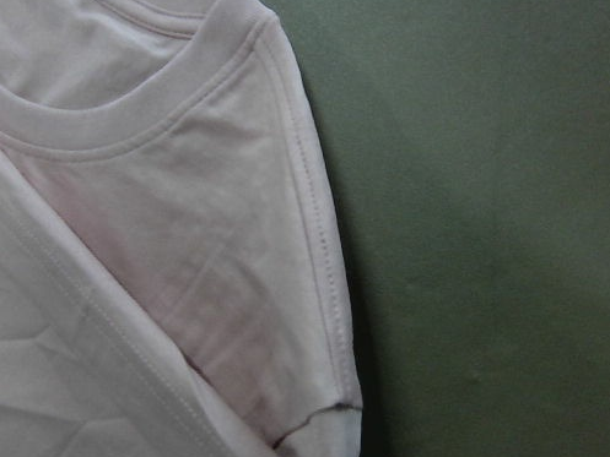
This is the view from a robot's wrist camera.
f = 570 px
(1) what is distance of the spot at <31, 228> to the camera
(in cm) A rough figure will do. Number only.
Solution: 22
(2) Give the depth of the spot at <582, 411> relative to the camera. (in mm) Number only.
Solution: 172
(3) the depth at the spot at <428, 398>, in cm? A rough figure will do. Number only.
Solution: 18
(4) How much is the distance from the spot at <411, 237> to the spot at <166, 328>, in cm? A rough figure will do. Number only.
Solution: 9
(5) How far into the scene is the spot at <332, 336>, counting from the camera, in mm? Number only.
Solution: 181
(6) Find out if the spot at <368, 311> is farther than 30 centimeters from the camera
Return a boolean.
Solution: false
